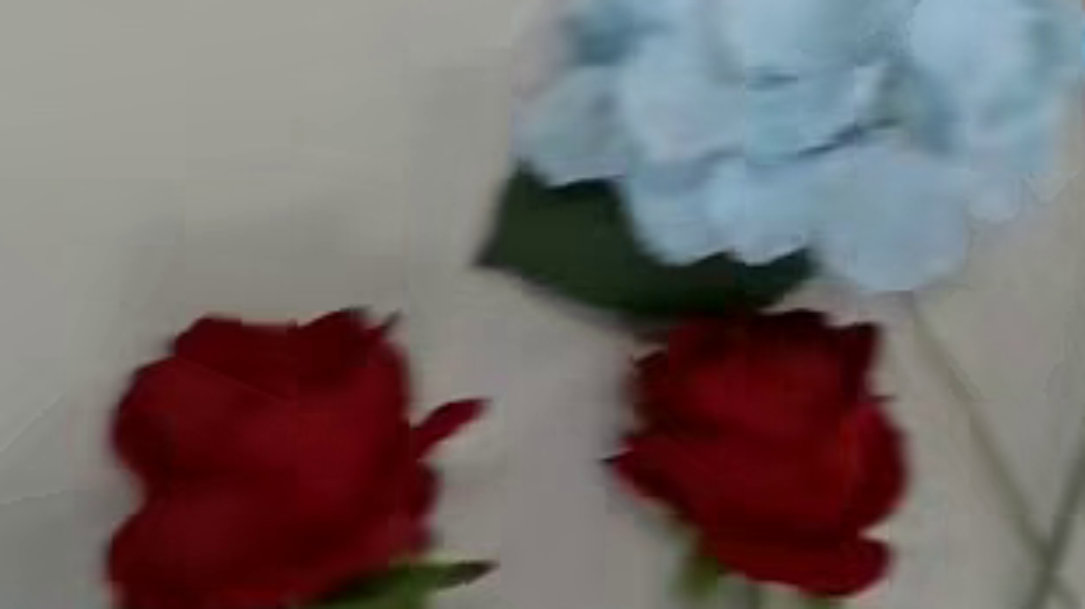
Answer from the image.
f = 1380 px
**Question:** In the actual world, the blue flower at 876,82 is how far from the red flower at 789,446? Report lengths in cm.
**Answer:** Straight line: 10.0 centimetres.

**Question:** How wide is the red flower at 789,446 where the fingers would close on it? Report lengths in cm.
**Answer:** 7.9 centimetres or so.

